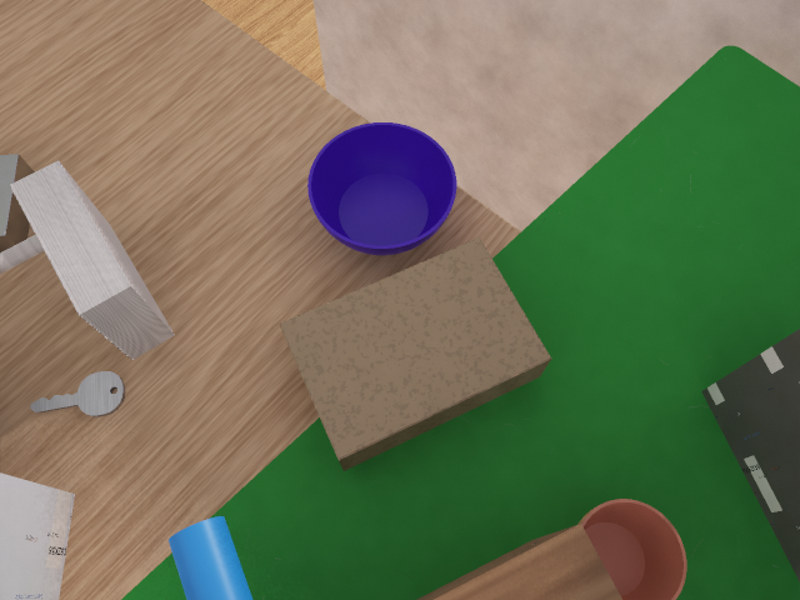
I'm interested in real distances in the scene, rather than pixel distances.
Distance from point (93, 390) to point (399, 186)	21.0 centimeters
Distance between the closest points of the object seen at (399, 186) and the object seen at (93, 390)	13.9 centimeters
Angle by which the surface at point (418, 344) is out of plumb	90°
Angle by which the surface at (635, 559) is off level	0°
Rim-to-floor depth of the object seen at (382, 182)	3.1 centimeters
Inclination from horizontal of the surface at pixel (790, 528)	90°
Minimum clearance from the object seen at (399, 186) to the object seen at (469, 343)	1.2 centimeters
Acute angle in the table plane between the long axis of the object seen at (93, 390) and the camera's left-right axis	11°
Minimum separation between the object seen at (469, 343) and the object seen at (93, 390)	9.2 centimeters
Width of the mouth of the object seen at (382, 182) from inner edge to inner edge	8.0 centimeters
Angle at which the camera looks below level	67°
